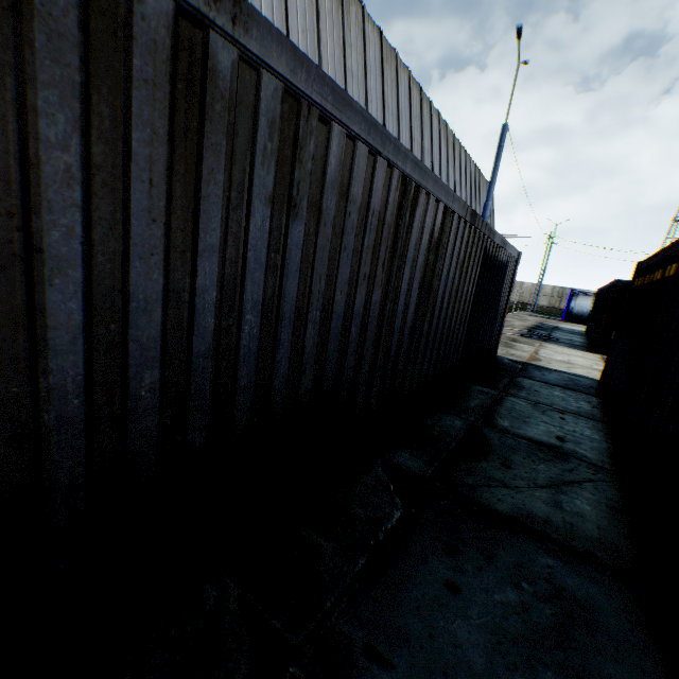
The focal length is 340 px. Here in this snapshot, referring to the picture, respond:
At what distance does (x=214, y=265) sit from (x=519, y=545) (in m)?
3.03

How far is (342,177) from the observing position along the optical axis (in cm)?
238

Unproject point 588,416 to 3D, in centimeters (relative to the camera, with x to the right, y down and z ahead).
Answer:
(440, 136, 601)

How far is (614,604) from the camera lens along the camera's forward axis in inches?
89.9

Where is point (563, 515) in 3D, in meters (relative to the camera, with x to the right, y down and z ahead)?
(2.08, 1.63, 3.15)

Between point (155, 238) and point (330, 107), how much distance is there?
1.38 metres

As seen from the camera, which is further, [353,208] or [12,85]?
[353,208]

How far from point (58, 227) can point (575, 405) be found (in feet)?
25.7

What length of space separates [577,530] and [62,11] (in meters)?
4.41

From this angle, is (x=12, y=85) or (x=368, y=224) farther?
(x=368, y=224)

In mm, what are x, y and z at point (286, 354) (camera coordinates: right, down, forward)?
(-357, 105, 2311)

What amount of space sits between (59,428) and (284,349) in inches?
48.5

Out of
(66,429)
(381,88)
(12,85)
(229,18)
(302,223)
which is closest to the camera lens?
(12,85)

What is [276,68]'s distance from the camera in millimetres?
1706

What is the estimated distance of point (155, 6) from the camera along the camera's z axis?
4.09 ft

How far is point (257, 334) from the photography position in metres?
2.04

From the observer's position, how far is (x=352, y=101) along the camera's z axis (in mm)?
2230

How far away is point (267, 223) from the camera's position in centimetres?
191

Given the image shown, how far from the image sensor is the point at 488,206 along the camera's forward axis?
12.8 meters

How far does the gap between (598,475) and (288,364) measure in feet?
13.2

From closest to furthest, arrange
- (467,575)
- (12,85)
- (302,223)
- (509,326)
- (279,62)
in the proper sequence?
(12,85) < (279,62) < (302,223) < (467,575) < (509,326)

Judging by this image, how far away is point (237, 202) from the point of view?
1741 mm

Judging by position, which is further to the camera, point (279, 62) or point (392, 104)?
point (392, 104)
